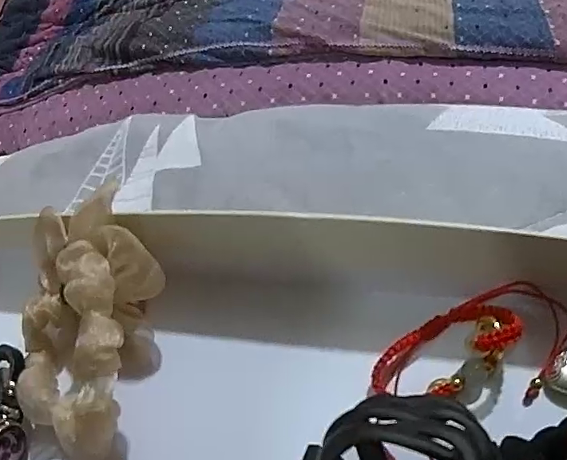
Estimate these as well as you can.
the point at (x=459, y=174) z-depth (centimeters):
19
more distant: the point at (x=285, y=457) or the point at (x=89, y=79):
point at (x=89, y=79)
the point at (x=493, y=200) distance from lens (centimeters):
18
